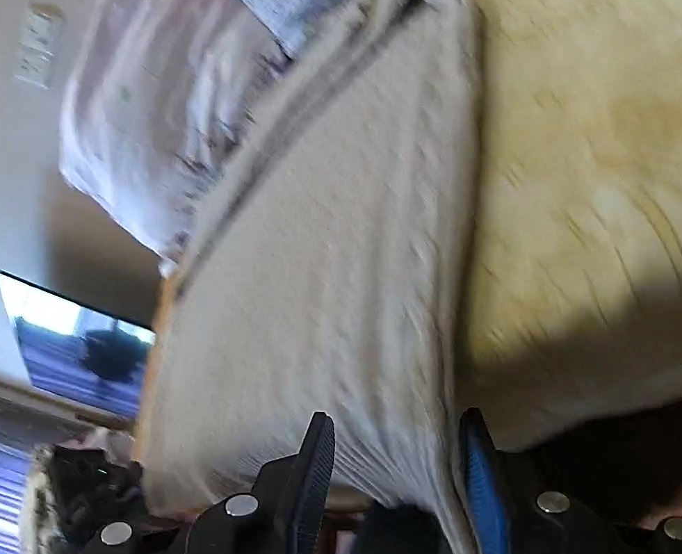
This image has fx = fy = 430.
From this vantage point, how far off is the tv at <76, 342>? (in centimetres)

Close to 301.4 cm.

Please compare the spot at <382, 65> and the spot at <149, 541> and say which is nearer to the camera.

The spot at <149, 541> is nearer the lens.

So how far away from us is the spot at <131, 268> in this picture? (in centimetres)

It's roughly 112.5 cm from the lens.

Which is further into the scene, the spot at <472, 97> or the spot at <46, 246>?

The spot at <46, 246>, I'd say.

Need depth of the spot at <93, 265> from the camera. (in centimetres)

Its depth is about 111.0 cm.

